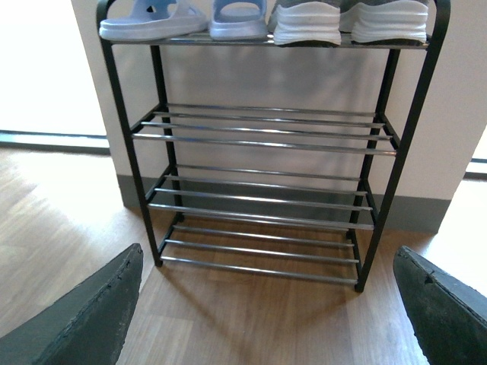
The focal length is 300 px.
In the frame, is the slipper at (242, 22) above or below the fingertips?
Above.
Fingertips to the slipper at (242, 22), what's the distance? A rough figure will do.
Roughly 41 cm.
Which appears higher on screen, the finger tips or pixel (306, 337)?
The finger tips.
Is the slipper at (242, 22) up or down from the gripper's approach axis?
Up.
